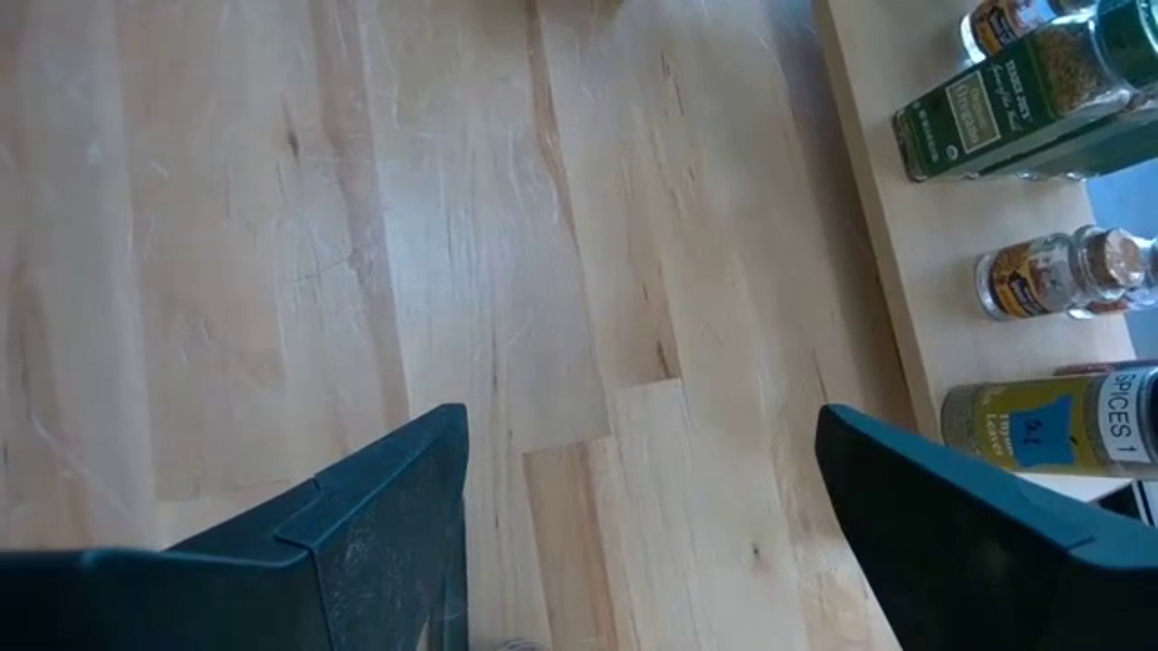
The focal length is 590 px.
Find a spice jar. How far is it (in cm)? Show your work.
Pixel: (1059, 272)
Edges: (1051, 235), (1067, 310)
Size in pixels = sqrt((1067 - 1051)**2 + (310 - 235)**2) = 77 px
Real size ~ 3.9 cm
Depth = focal length * real size / size in pixels = 590 * 3.9 / 77 = 29.9 cm
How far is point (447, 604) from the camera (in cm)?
22.6
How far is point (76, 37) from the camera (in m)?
0.214
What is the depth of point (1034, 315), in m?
0.312
